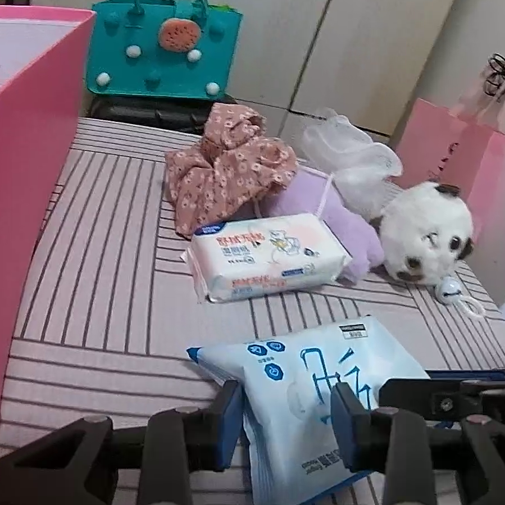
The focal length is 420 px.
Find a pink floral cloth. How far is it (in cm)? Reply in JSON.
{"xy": [235, 167], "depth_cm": 23.9}
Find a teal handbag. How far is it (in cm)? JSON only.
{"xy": [150, 45], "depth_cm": 68.2}
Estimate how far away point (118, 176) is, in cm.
28.7
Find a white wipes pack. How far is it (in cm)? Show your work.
Pixel: (250, 258)
Edge pixels: (190, 267), (340, 242)
Size in pixels = √((340 - 190)² + (267 - 242)²) = 152 px
Physical size ≈ 8.8 cm
Depth = focal length · physical size / size in pixels = 420 · 8.8 / 152 = 24.3 cm
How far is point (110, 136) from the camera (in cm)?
33.1
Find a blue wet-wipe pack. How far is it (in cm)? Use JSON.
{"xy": [287, 374], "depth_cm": 16.8}
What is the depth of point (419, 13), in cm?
91.7
